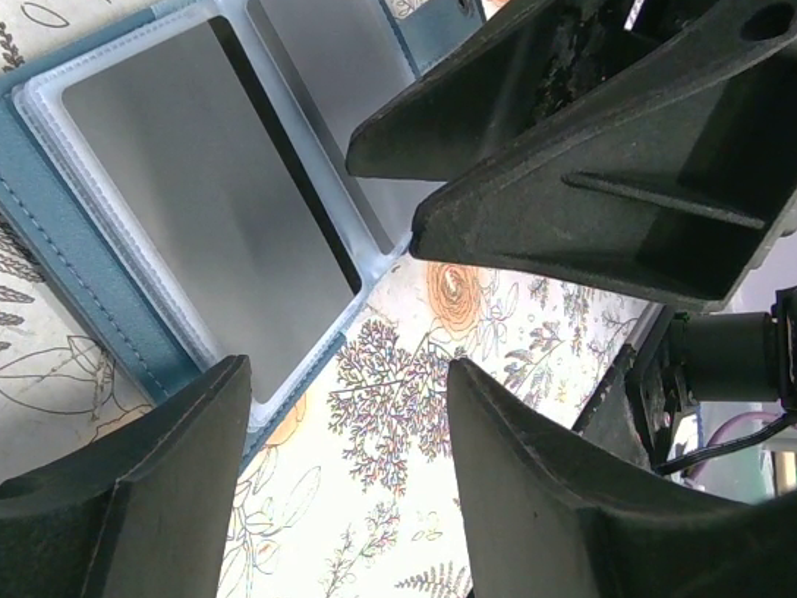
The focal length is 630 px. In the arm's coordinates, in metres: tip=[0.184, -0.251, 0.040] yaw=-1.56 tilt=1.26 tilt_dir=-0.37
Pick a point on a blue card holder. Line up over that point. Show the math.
Blue card holder: at (43, 169)
Going straight down, the gripper lands at: (277, 373)
Gap right in the picture ≈ -0.065 m
Gap up in the picture ≈ 0.036 m
Picture right, in the arm's axes = (cos(yaw), sin(yaw)) = (cos(-1.56), sin(-1.56)) = (0.011, -1.000)
Picture up, in the arm's axes = (-sin(yaw), cos(yaw)) = (1.000, 0.011)
Move = gap right × picture right + gap up × picture up = -0.065 × (0.011, -1.000) + 0.036 × (1.000, 0.011) = (0.035, 0.065) m
New position = tip + move = (0.184, -0.251) + (0.035, 0.065) = (0.219, -0.186) m
Distance to move = √(0.035² + 0.065²) = 0.074 m
Lined up before moving (within 0.02 m)? 0.074 ≥ 0.02, so no
